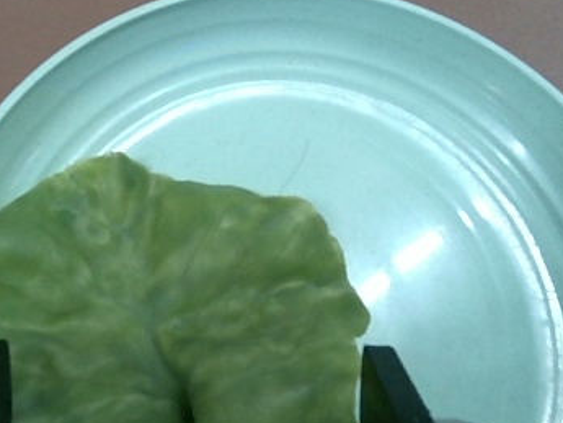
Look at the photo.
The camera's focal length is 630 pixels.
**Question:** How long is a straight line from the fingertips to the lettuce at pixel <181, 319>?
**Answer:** Something like 2.4 centimeters.

